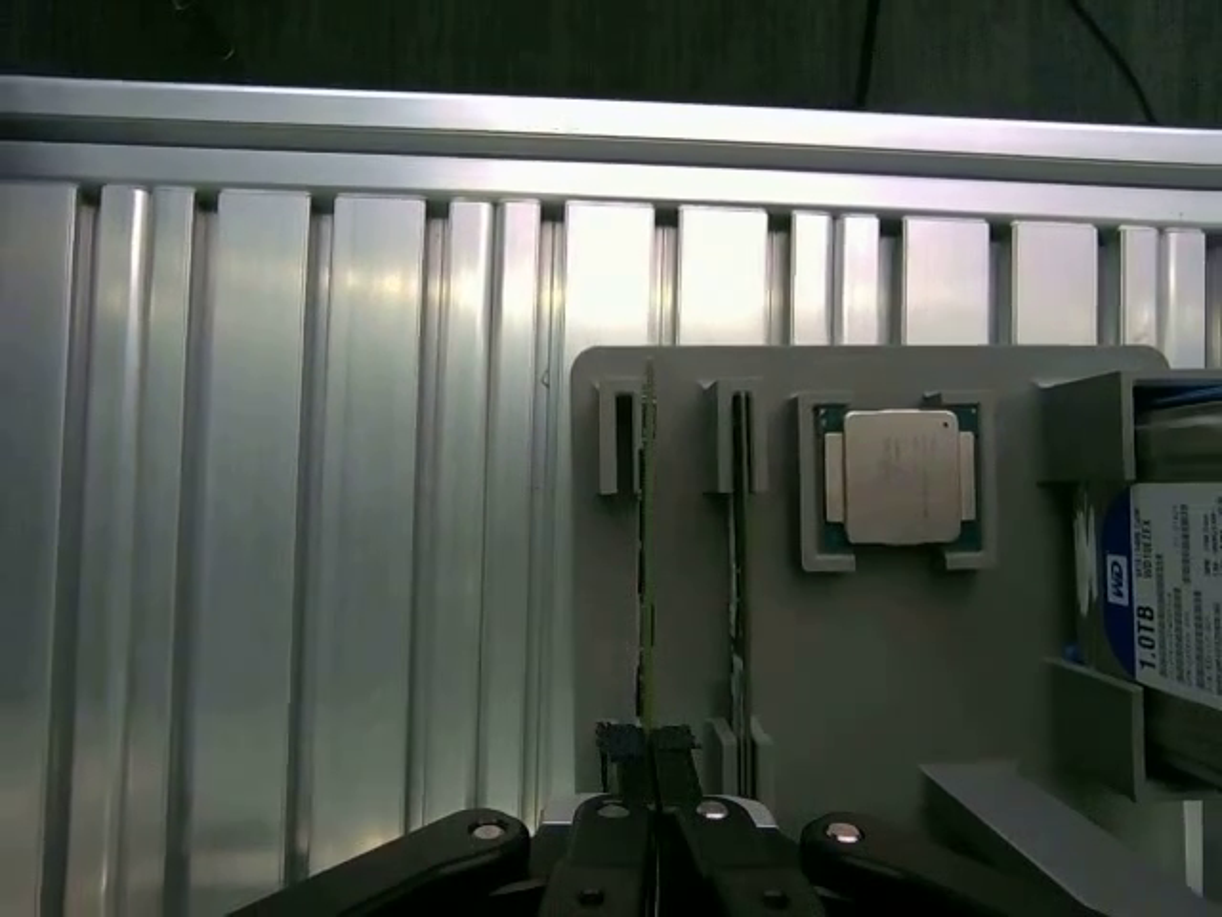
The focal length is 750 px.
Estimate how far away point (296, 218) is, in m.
0.26
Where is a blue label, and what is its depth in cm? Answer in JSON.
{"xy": [1114, 558], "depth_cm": 23.0}
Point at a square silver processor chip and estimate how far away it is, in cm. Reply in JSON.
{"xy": [902, 453], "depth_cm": 24.0}
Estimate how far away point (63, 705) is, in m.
0.25
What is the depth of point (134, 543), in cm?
25.2
